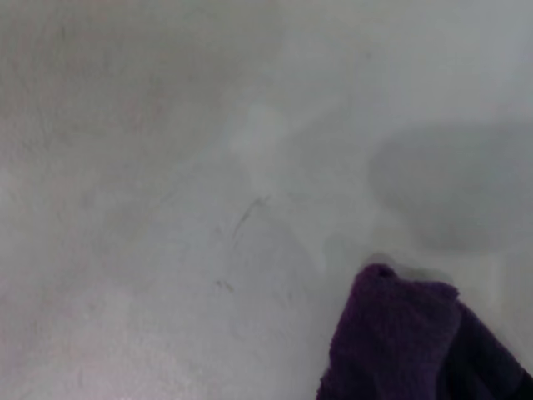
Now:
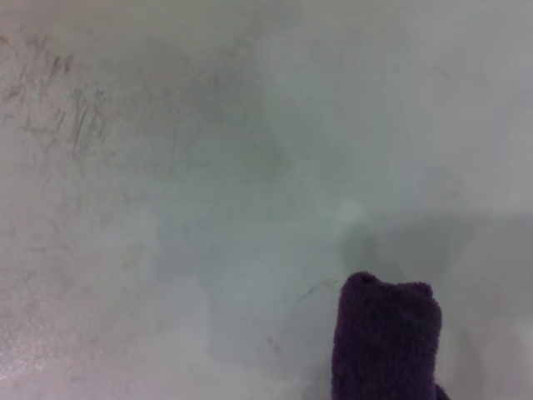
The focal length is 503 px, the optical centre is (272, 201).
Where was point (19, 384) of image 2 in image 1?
out of view
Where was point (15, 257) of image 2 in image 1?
out of view
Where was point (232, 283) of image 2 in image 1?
[162, 236]
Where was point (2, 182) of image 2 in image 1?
out of view
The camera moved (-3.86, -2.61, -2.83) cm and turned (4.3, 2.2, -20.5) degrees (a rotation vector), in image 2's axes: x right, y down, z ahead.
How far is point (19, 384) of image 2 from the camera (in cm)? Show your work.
Match in image 1: out of view, so can't triangulate
Estimated depth ~ 20.5 cm
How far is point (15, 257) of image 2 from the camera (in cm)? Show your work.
Match in image 1: out of view, so can't triangulate
Estimated depth ~ 21.6 cm
